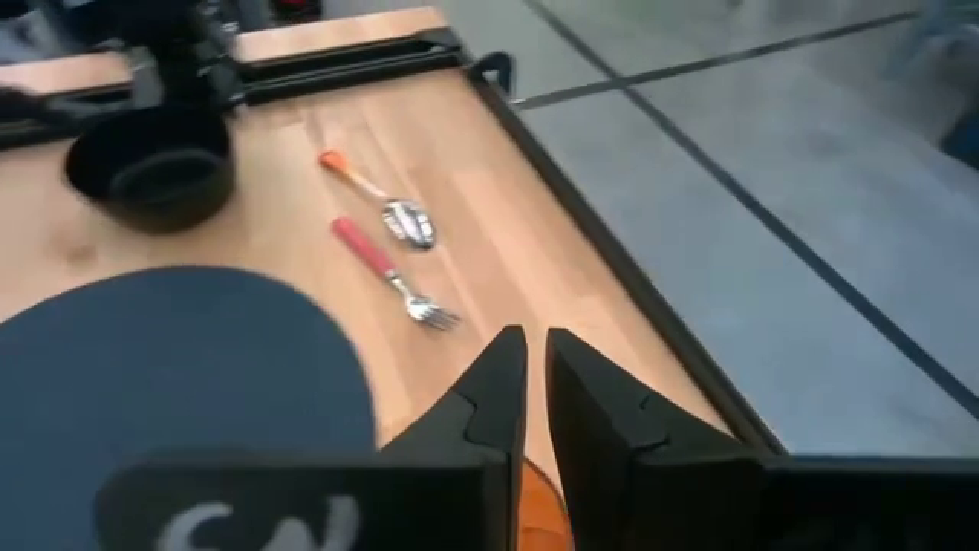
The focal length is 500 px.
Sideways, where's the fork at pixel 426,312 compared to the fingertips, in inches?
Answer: Left 2.9 in.
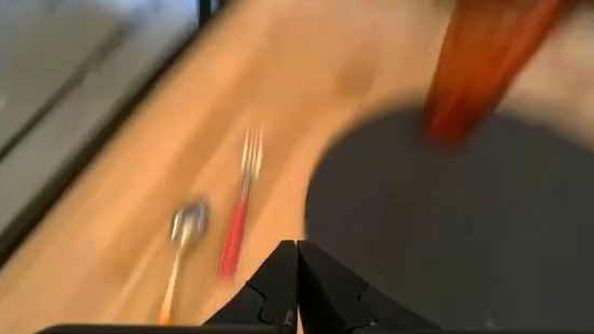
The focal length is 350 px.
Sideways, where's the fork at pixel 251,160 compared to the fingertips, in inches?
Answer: Left 0.5 in.
